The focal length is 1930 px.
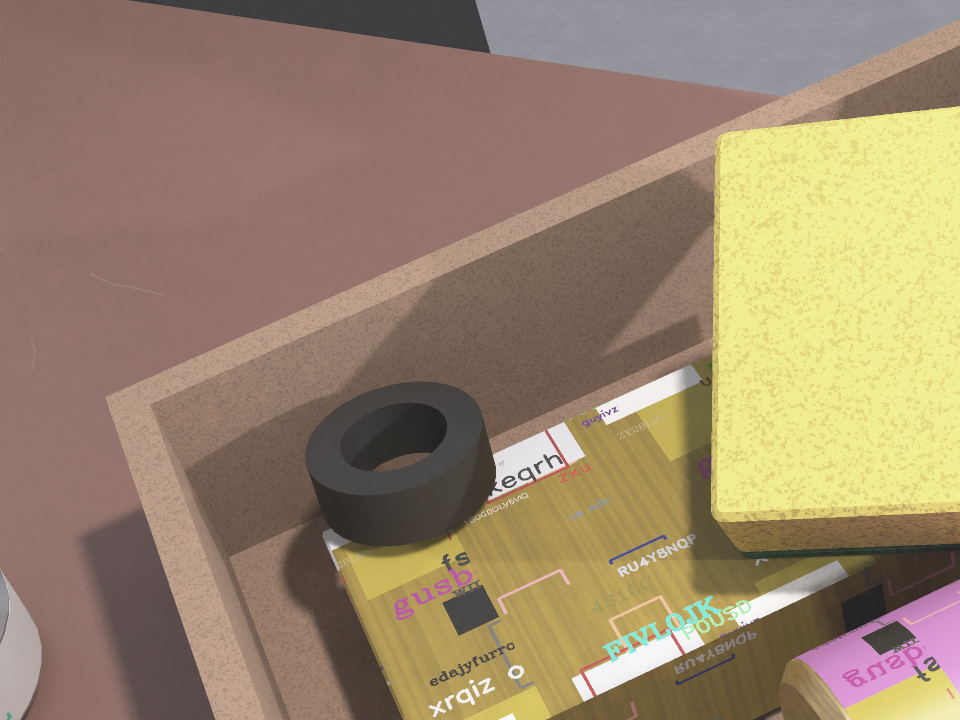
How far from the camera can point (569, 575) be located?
530mm

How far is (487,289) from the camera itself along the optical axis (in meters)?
0.593

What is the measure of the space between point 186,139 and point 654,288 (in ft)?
0.870

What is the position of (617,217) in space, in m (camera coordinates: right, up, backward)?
(0.042, 0.044, -0.594)

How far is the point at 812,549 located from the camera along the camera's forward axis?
508mm

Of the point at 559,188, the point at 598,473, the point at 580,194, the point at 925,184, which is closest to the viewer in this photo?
the point at 925,184

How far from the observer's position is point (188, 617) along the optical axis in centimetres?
50.9

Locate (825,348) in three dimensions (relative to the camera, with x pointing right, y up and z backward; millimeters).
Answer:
(88, 3, -494)

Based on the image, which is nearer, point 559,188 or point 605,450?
point 605,450

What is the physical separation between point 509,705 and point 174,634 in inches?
5.82

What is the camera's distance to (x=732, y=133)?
0.527 metres

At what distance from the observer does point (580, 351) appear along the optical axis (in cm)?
62.3

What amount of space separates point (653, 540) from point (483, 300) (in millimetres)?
104

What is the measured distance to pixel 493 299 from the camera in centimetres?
59.6

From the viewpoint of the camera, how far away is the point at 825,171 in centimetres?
51.2

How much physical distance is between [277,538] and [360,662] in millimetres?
63

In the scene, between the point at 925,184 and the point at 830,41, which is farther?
the point at 830,41

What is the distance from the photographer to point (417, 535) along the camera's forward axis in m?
0.546

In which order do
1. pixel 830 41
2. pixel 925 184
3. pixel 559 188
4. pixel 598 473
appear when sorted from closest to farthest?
pixel 925 184 < pixel 598 473 < pixel 559 188 < pixel 830 41

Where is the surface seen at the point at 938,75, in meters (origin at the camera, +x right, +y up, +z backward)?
(0.144, 0.089, -0.606)

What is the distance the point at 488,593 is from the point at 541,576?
0.015 meters

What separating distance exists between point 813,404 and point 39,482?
0.303m
